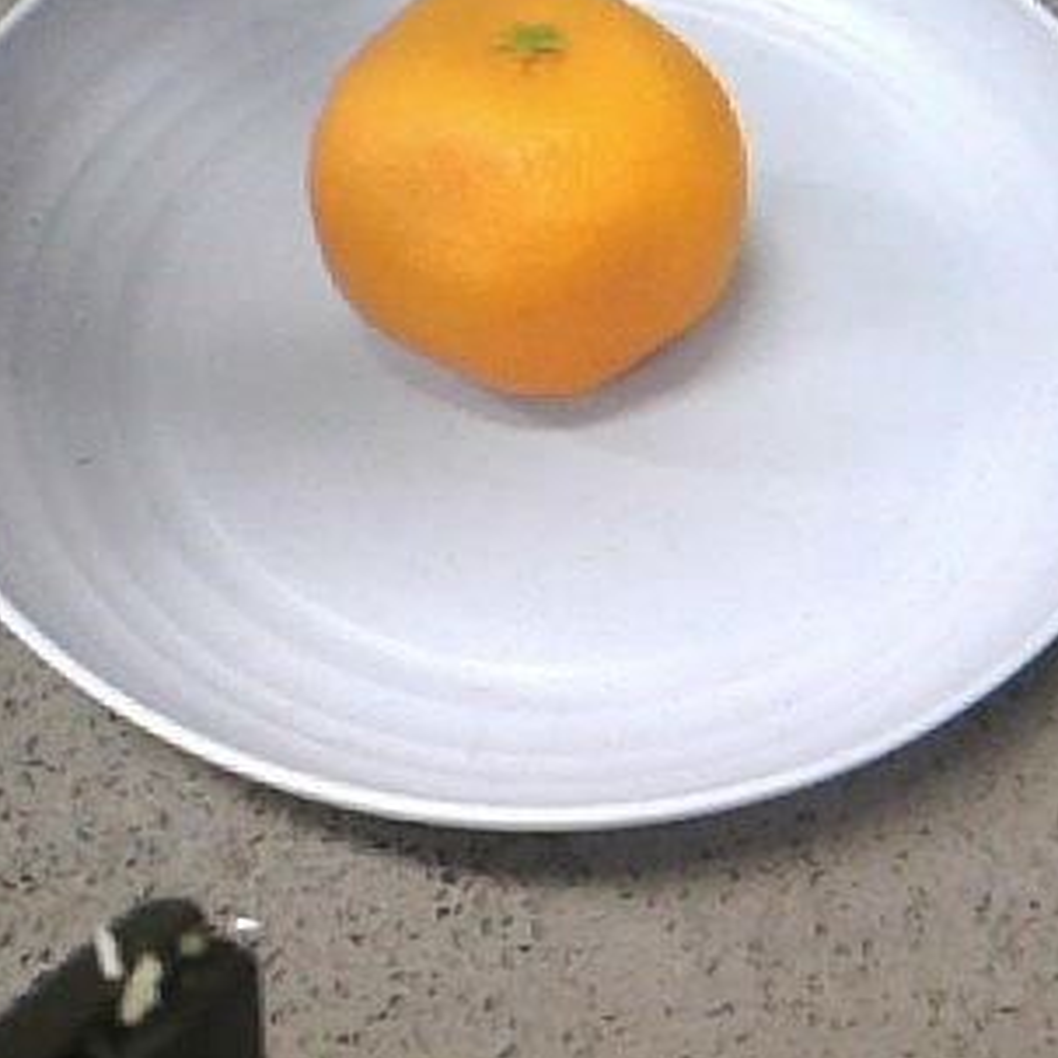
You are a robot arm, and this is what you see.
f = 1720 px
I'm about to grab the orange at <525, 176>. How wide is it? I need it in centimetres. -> 7.1
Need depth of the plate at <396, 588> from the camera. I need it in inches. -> 11.6
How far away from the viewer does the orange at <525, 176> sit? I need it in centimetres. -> 27.5
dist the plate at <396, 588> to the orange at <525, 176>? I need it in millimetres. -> 73
